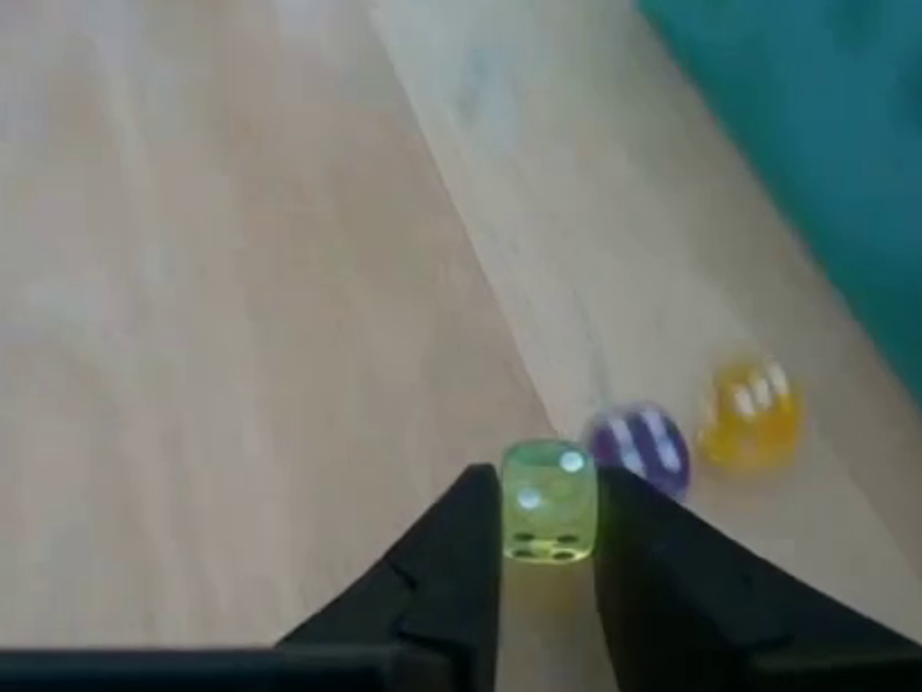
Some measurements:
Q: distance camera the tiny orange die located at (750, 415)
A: Depth: 12.6 cm.
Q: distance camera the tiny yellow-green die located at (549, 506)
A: Depth: 10.1 cm.
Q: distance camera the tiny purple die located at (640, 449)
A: Depth: 11.5 cm.
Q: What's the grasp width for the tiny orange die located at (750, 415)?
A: About 1.6 cm.
